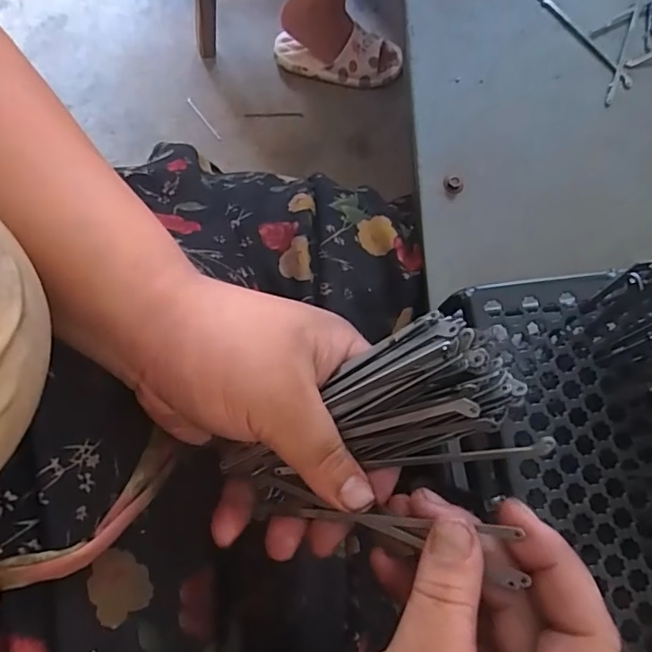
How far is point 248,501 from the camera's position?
0.226m

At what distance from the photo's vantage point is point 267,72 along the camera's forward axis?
3.193ft

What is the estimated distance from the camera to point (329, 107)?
0.975 m

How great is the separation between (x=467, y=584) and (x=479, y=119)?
32.1 cm

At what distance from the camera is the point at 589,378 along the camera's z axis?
9.13 inches

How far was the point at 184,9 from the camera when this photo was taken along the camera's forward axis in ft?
3.381

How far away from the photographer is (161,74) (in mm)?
965

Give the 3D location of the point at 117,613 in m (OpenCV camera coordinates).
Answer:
(-0.078, 0.108, 0.196)

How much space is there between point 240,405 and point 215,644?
0.344 ft

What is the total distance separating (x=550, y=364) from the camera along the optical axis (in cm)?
23.1

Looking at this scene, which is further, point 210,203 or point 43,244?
point 210,203

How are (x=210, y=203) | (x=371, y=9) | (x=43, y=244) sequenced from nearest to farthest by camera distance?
(x=43, y=244) < (x=210, y=203) < (x=371, y=9)

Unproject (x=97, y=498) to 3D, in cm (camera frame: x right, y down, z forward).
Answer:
(-9.0, 6.8, 20.6)

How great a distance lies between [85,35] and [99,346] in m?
1.039

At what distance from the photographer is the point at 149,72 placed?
3.171ft

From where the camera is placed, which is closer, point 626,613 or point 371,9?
point 626,613

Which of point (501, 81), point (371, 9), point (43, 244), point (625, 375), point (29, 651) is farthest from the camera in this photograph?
point (371, 9)

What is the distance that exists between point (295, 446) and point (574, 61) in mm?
381

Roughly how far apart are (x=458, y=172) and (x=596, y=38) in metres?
0.173

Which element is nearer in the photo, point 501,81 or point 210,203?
point 210,203

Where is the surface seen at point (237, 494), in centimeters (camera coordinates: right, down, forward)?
(-3.8, 7.3, 22.7)

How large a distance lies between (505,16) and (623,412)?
0.333 meters

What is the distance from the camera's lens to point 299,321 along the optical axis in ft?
0.682
